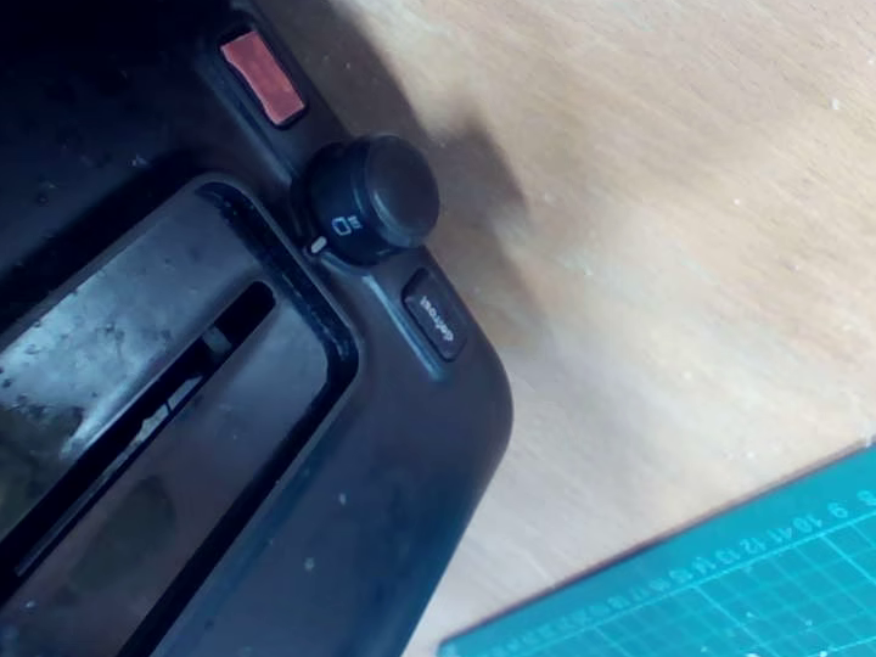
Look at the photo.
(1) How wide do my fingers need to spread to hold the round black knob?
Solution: ~3.8 centimeters
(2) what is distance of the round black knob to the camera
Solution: ~25.5 centimeters
